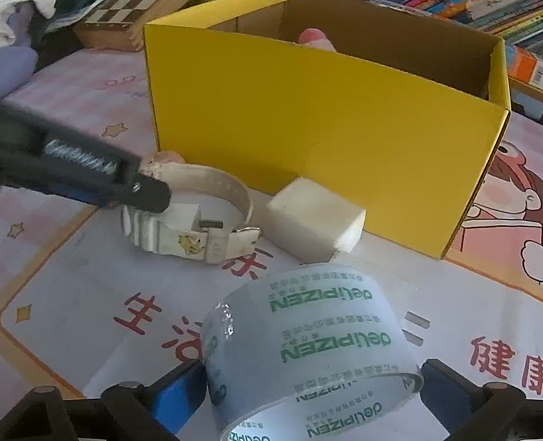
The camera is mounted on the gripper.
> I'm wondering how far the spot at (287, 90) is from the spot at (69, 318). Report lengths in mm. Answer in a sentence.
I'd say 185 millimeters.
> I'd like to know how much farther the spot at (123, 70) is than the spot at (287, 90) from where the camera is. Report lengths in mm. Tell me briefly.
About 247 millimeters.
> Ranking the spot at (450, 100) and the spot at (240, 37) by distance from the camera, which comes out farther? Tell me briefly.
The spot at (240, 37), I'd say.
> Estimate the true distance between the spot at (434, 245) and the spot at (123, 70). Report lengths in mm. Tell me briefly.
Just about 437 millimeters.
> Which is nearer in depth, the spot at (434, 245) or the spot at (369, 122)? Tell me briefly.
Going with the spot at (369, 122).
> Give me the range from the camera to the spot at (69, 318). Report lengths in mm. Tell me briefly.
205 millimeters or so.
